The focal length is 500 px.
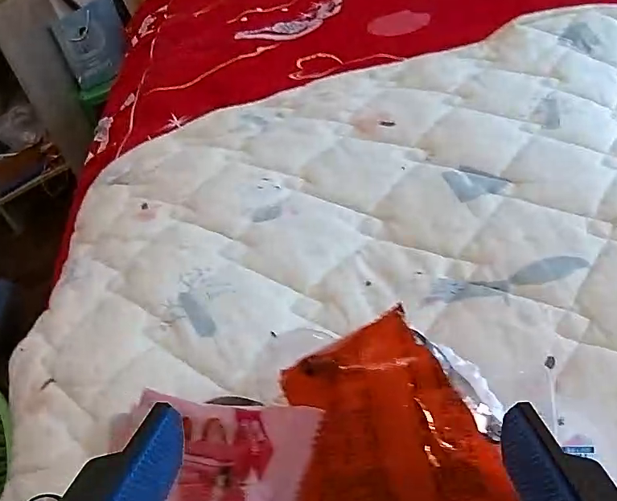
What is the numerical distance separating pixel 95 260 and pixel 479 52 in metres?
0.417

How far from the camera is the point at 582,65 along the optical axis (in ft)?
1.361

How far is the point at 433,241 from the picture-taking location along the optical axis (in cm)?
31.1

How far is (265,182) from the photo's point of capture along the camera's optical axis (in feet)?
1.289

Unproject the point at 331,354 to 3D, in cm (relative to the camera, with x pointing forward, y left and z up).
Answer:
(17.9, -0.8, -3.8)

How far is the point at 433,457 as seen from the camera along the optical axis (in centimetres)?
14.0

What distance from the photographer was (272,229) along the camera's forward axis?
0.353 meters

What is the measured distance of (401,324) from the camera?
174mm

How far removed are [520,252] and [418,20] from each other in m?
0.443

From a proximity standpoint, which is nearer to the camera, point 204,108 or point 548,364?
point 548,364

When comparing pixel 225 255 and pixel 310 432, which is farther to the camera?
pixel 225 255

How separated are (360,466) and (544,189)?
24.9 centimetres

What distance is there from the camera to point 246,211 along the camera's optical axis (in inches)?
14.69

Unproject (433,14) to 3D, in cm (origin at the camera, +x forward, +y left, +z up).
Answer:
(60.4, -16.4, 32.2)

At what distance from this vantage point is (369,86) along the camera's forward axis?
18.18 inches

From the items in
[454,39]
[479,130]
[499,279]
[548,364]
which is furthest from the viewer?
[454,39]

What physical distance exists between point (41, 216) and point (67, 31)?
667 mm

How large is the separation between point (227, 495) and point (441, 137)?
31.3 cm

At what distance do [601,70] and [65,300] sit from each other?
0.534 metres

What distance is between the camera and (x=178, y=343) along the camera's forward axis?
29.1cm

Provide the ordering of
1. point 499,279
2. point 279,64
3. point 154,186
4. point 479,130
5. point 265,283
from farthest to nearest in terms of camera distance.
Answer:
point 279,64 → point 154,186 → point 479,130 → point 265,283 → point 499,279

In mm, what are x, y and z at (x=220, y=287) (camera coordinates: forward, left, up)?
(320, 57, -24)

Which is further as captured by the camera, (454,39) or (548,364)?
(454,39)
